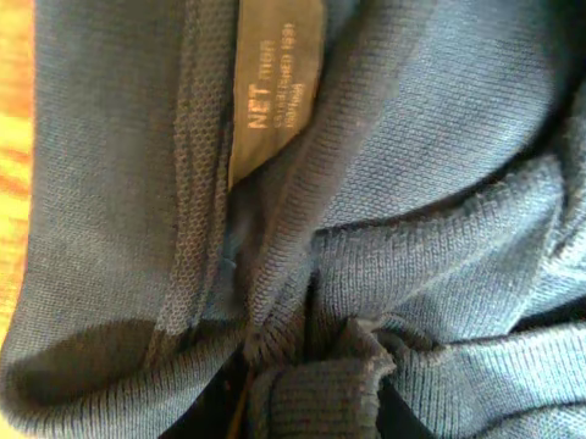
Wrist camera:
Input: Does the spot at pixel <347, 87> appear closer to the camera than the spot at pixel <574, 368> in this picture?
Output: Yes
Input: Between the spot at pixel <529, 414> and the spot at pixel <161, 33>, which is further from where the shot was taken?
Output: The spot at pixel <529, 414>
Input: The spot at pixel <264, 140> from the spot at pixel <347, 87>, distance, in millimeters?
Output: Around 19 millimetres
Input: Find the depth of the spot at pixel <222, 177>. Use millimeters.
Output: Around 81 millimetres
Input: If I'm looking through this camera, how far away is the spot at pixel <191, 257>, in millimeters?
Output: Around 86 millimetres
